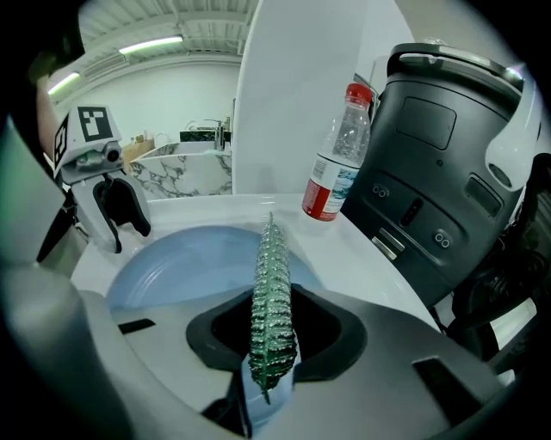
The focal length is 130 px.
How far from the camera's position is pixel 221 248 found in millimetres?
176

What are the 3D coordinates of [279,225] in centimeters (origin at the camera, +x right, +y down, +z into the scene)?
(0.4, 0.9, 23.5)

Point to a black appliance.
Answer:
(448,147)

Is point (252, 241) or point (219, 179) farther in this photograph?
point (219, 179)

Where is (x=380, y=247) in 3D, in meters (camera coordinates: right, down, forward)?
(0.348, 0.092, 0.369)

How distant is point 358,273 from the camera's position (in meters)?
0.167

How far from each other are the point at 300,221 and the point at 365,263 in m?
0.136

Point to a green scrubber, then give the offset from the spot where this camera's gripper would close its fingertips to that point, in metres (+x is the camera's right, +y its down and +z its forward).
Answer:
(271, 296), offset (0.004, -0.012, -0.042)

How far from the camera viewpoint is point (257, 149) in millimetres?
256

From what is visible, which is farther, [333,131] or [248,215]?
[248,215]

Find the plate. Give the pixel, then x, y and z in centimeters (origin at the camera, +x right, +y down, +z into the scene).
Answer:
(185, 258), at (-12.6, 5.2, 15.4)

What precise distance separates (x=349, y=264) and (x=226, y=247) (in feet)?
0.612

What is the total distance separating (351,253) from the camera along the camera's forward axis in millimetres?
192

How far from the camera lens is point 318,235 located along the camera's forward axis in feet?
0.730

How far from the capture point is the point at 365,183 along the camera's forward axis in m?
0.395

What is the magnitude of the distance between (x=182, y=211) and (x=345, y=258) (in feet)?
0.947

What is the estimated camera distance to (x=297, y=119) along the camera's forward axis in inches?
9.32

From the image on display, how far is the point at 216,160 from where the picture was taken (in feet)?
1.615

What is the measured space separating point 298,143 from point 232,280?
303mm

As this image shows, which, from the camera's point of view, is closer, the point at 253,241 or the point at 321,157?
the point at 321,157
